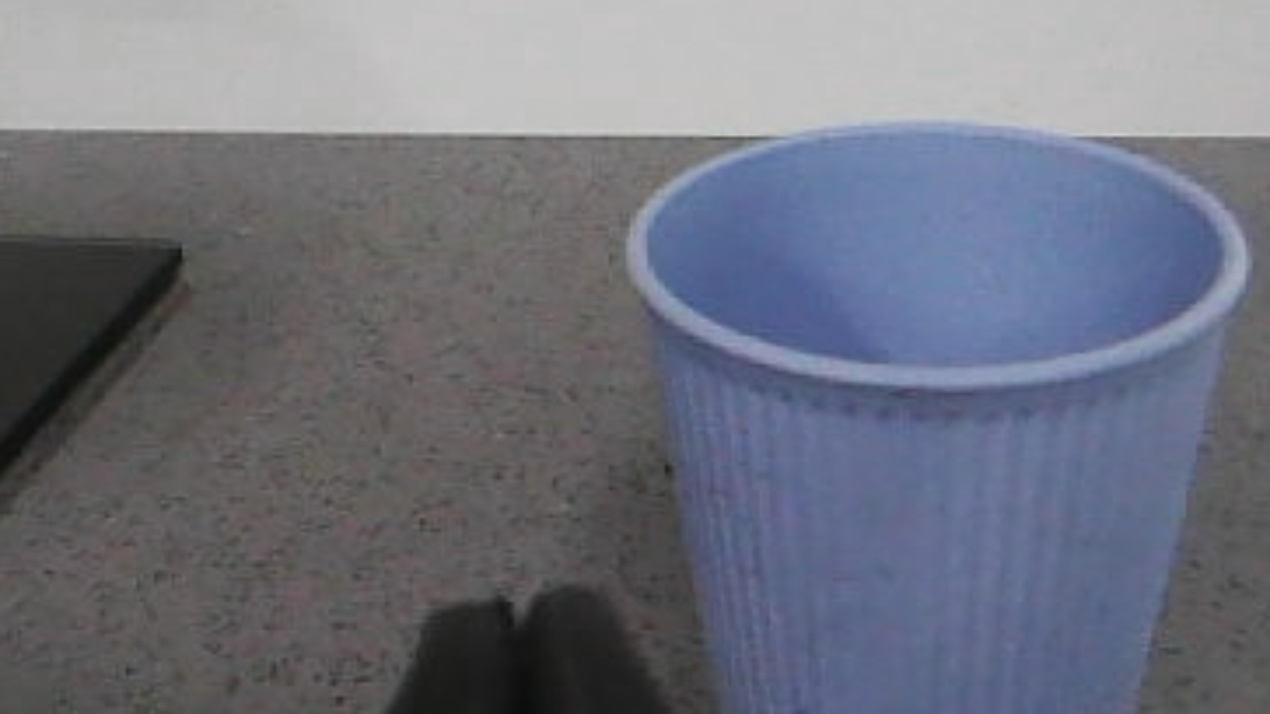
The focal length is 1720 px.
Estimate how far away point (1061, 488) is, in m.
0.212
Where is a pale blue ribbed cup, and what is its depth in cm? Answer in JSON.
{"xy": [939, 337], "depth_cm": 28.1}
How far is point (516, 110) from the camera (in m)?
0.569
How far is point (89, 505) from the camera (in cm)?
39.1
